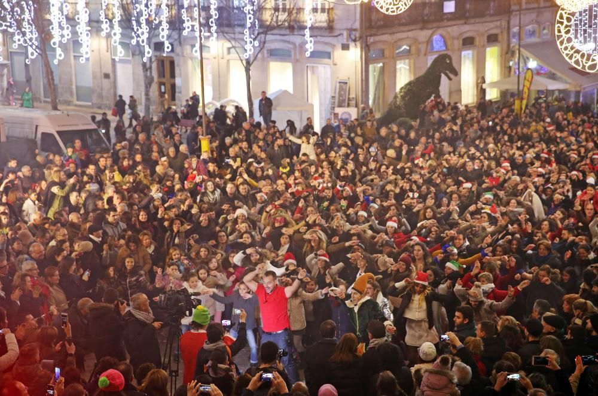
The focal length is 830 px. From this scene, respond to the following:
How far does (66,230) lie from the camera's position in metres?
11.0

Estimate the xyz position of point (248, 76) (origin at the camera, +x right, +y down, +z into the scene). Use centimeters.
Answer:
(-167, -402, 2759)

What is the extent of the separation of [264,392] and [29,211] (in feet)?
23.7

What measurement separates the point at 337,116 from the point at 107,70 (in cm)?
1074

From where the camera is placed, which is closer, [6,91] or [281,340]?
[281,340]

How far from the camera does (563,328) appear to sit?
784 cm

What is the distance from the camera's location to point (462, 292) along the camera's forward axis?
9250 mm

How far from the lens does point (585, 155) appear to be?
1653cm

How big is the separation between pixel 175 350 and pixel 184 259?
1.11 meters

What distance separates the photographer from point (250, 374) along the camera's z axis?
7.31 meters

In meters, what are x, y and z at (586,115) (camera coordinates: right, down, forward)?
(8.39, -2.42, 24.38)

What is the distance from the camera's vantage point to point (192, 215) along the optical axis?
12078 mm

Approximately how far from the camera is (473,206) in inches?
486

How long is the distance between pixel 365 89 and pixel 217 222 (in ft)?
58.4

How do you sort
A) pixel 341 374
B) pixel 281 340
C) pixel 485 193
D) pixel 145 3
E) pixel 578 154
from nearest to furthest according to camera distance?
1. pixel 341 374
2. pixel 281 340
3. pixel 485 193
4. pixel 578 154
5. pixel 145 3

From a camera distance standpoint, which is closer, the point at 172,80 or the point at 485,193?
the point at 485,193

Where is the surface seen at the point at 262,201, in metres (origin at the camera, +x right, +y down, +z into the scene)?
(-0.56, 0.06, 12.89)

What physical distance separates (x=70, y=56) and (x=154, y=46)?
375 centimetres

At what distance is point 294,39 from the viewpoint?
96.5 feet

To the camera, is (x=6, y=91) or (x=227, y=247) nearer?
(x=227, y=247)

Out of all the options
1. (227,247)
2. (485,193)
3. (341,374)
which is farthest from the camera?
(485,193)

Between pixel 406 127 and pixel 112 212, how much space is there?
11.7m

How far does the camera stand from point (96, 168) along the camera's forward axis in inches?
603
